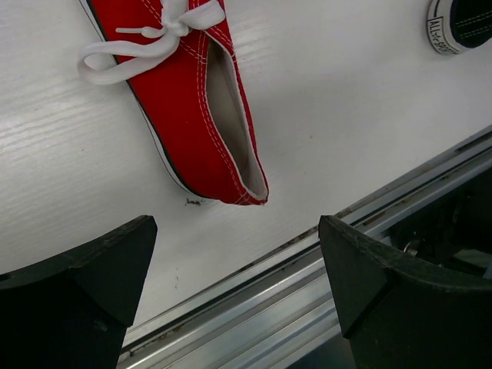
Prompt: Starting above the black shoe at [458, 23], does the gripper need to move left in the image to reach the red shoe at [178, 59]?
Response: yes

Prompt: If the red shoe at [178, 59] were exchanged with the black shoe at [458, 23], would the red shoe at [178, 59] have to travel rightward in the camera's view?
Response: yes

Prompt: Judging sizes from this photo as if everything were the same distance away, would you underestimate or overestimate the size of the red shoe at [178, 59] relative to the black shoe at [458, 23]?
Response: overestimate

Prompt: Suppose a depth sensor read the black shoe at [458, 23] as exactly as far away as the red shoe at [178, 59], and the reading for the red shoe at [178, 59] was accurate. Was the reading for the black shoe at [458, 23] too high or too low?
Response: too low

